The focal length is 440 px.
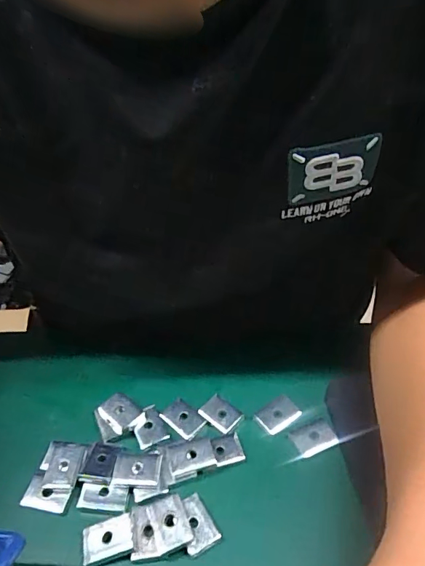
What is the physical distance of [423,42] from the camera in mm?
176

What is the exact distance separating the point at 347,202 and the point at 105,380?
0.699 ft

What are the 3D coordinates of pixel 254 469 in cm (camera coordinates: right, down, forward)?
(2.6, 11.7, 27.5)

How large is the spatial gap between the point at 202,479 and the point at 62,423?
0.355 ft

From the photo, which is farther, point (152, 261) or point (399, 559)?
point (152, 261)

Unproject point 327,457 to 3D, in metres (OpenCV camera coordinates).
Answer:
(0.074, 0.111, 0.281)

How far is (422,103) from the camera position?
0.633 feet

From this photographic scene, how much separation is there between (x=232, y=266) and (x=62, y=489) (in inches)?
6.56

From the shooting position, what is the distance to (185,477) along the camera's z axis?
268 millimetres

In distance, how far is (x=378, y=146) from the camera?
0.680 feet

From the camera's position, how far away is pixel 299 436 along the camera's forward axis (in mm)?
289

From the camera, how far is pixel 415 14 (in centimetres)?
17.0

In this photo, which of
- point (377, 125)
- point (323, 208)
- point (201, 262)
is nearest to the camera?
point (377, 125)

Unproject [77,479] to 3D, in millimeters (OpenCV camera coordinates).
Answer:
(-82, 118, 266)

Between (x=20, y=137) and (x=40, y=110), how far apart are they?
0.019 metres

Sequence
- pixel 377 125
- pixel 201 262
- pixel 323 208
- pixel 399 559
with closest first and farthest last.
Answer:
pixel 399 559 < pixel 377 125 < pixel 323 208 < pixel 201 262

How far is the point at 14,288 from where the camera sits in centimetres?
90.0

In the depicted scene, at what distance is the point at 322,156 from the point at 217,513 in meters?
0.204

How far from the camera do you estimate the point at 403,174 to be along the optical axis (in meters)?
0.220

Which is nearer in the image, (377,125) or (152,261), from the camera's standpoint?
(377,125)

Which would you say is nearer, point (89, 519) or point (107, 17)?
point (107, 17)

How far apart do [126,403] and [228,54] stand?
8.92 inches

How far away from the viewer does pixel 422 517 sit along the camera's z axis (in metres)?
0.167
